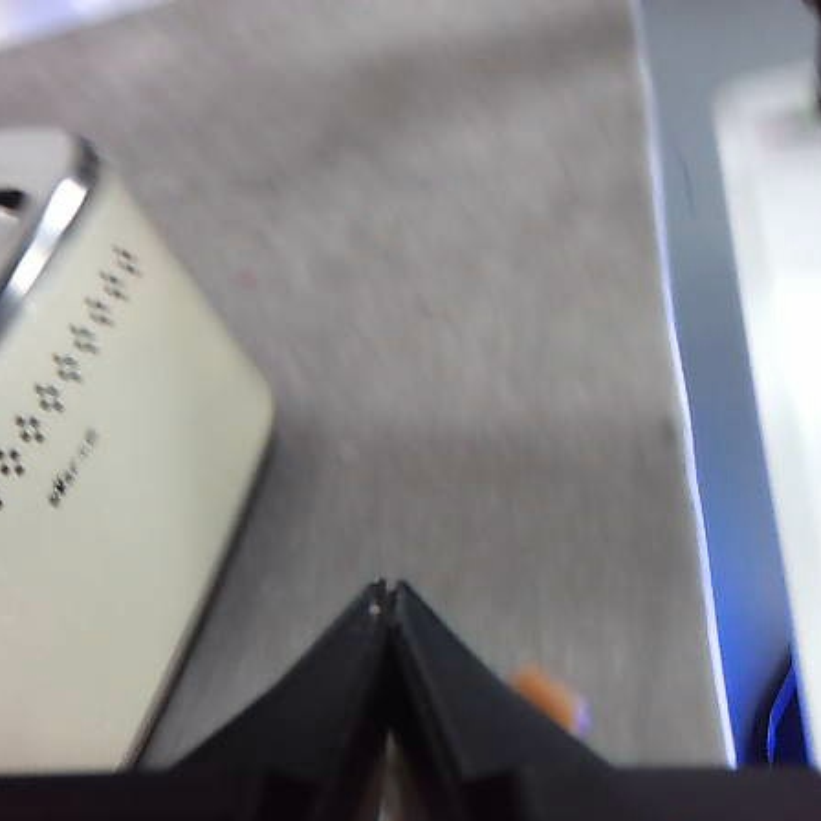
<question>Relative to my gripper, is the toaster on the left or the right?</question>
<answer>left</answer>
<question>Could you estimate how far the toaster is from the camera?</question>
<answer>285 mm</answer>
